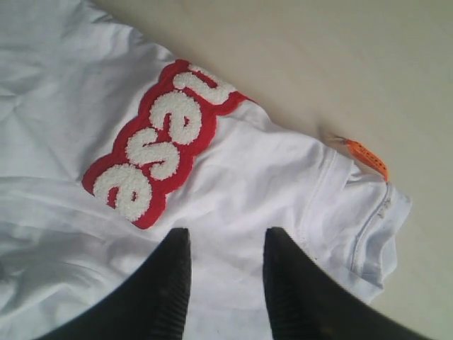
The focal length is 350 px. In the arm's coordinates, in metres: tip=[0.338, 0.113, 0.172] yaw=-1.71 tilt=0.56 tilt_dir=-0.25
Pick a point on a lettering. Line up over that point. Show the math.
Lettering: at (160, 139)
Going straight down, the gripper lands at: (208, 237)
Offset right in the image: about -0.041 m
Offset up in the image: about 0.076 m
Image right, in the arm's axes = (cos(yaw), sin(yaw)) = (cos(-1.71), sin(-1.71)) = (-0.139, -0.990)
Image up, in the arm's axes = (-sin(yaw), cos(yaw)) = (0.990, -0.139)
Move = offset right * image right + offset up * image up = -0.041 * (-0.139, -0.990) + 0.076 * (0.990, -0.139) = (0.081, 0.030) m
Target = tip + move = (0.338, 0.113) + (0.081, 0.030) = (0.419, 0.143) m
Length of the move = sqrt(0.081^2 + 0.030^2) = 0.086 m
Lined up before moving (within 0.02 m)? 0.086 >= 0.02, so no
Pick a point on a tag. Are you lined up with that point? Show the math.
Tag: at (368, 159)
Going straight down, the gripper lands at: (208, 237)
Offset right in the image: about 0.142 m
Offset up in the image: about 0.070 m
Image right, in the arm's axes = (cos(yaw), sin(yaw)) = (cos(-1.71), sin(-1.71)) = (-0.139, -0.990)
Image up, in the arm's axes = (-sin(yaw), cos(yaw)) = (0.990, -0.139)
Move = offset right * image right + offset up * image up = 0.142 * (-0.139, -0.990) + 0.070 * (0.990, -0.139) = (0.050, -0.150) m
Target = tip + move = (0.338, 0.113) + (0.050, -0.150) = (0.388, -0.037) m
Length of the move = sqrt(0.050^2 + (-0.150)^2) = 0.158 m
Lined up (within 0.02 m)? 0.158 >= 0.02, so no
